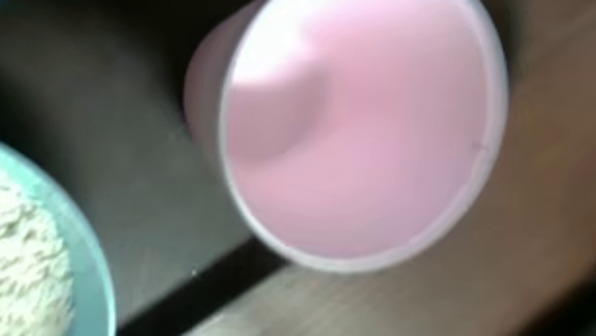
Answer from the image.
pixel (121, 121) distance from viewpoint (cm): 21.7
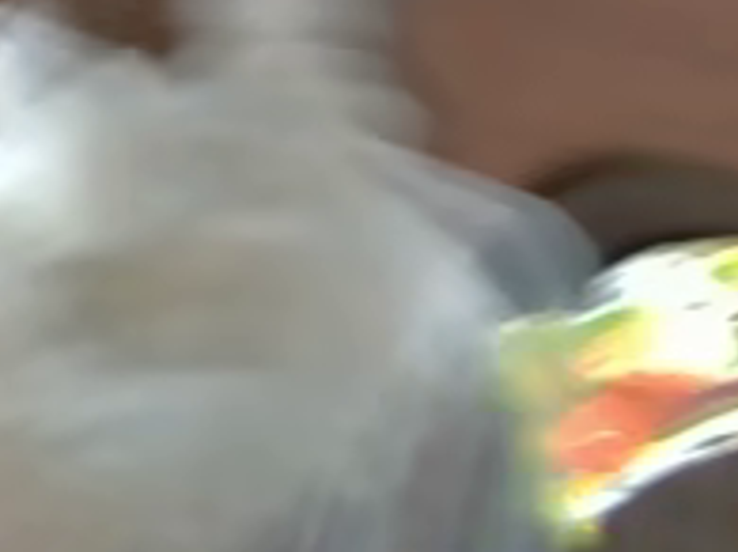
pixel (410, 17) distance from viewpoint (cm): 35.1
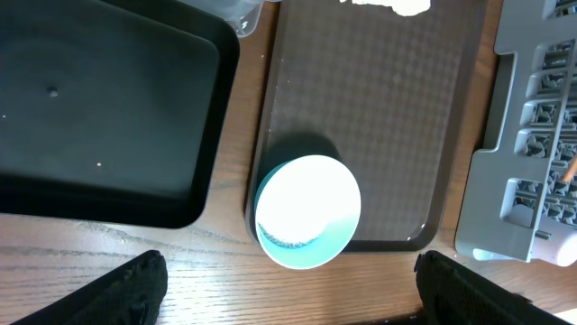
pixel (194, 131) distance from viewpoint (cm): 28.6
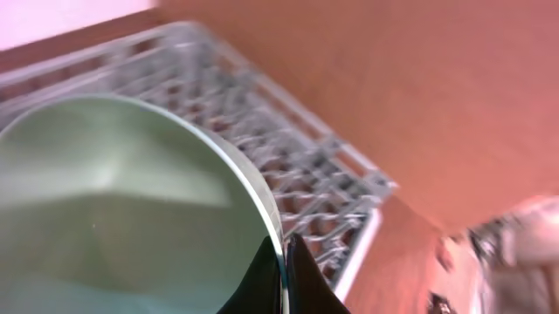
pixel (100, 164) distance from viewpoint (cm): 13.2
